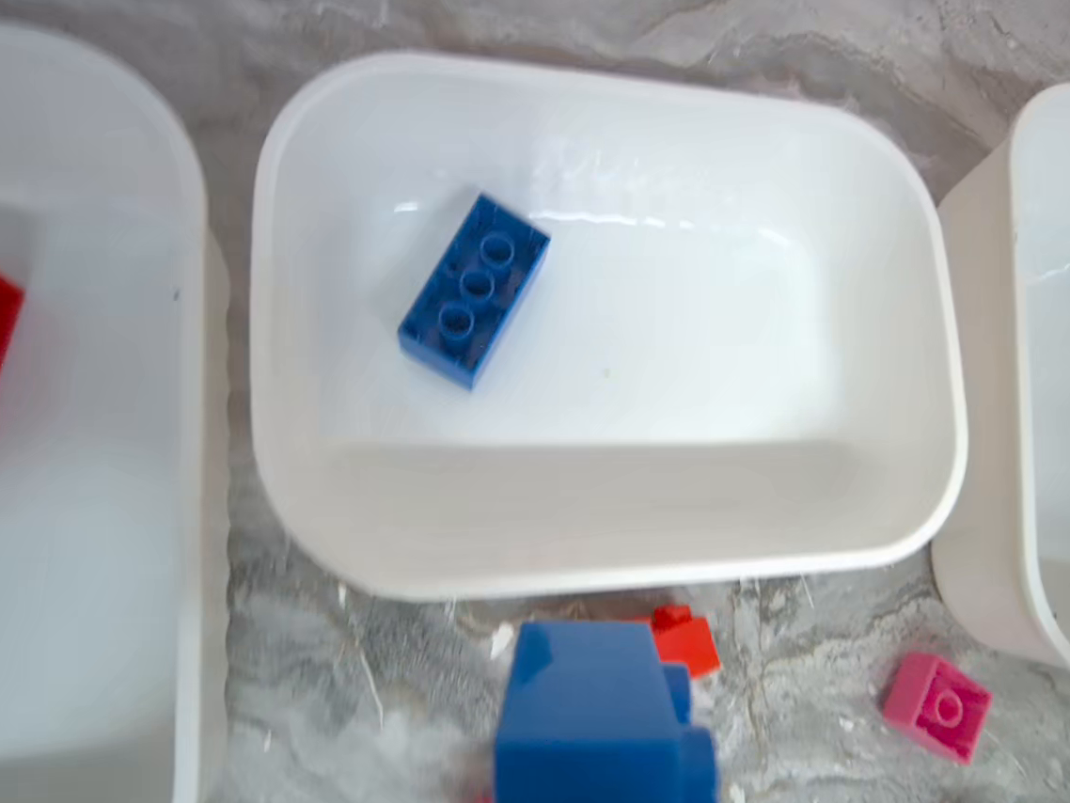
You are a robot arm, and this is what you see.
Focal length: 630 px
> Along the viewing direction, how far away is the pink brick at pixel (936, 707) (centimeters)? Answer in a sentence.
Relative to the camera, the pink brick at pixel (936, 707) sits at a depth of 26.9 centimeters.
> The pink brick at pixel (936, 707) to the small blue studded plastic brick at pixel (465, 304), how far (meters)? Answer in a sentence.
From the pink brick at pixel (936, 707) to the small blue studded plastic brick at pixel (465, 304) it is 0.248 meters.
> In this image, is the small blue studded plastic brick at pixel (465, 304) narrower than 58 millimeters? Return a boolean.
true
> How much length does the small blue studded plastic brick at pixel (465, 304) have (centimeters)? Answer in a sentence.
Physically, the small blue studded plastic brick at pixel (465, 304) is about 6.6 centimeters in length.
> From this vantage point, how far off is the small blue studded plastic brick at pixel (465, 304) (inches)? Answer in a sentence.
Relative to the camera, the small blue studded plastic brick at pixel (465, 304) sits at a depth of 9.3 inches.
